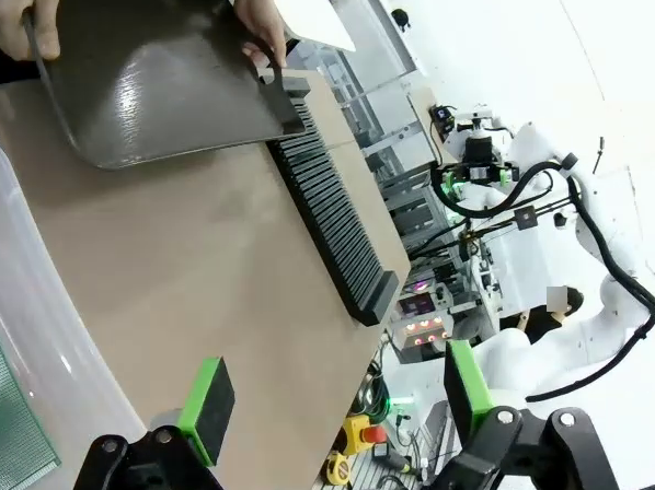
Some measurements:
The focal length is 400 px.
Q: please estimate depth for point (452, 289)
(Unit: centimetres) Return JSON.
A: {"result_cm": 278.6}
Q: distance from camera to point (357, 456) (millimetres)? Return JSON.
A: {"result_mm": 819}
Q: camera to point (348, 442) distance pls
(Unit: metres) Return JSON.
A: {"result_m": 0.748}
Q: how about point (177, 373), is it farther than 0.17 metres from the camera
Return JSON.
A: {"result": true}
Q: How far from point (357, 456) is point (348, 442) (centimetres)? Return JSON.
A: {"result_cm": 10.8}
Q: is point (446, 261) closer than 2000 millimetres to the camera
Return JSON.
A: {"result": false}
